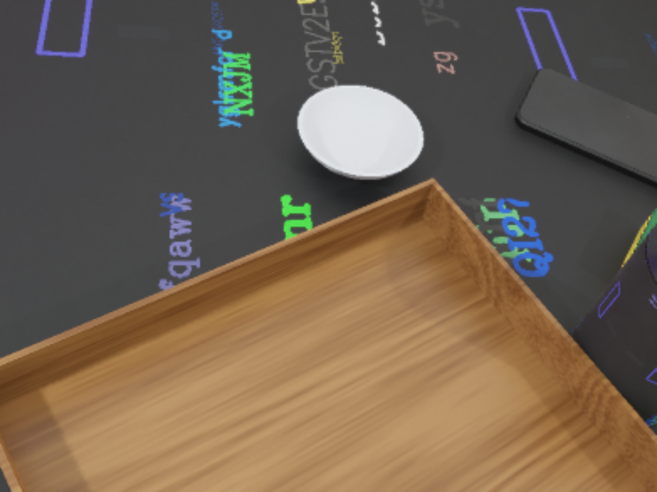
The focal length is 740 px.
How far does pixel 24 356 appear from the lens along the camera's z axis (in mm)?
350

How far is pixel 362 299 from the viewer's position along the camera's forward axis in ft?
1.41

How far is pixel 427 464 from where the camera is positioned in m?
0.37

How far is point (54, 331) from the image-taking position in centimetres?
39.8

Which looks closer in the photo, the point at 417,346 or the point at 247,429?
the point at 247,429

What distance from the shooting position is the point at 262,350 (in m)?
0.40

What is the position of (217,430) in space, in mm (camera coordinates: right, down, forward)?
(-55, 93, 372)

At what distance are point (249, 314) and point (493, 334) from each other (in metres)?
0.14

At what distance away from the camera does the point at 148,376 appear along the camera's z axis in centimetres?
38.5

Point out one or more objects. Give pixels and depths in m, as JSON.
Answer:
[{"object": "phone", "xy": [619, 135], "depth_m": 0.540}, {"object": "bowl", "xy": [360, 131], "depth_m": 0.512}, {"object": "tray", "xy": [331, 465], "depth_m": 0.368}]

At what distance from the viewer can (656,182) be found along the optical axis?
518 mm

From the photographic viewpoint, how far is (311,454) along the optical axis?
370 millimetres

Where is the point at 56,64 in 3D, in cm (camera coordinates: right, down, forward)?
(-18.1, -12.1, 51.7)

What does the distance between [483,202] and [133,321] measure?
0.24 meters

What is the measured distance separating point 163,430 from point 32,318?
97 mm

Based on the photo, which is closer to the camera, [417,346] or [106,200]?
[417,346]
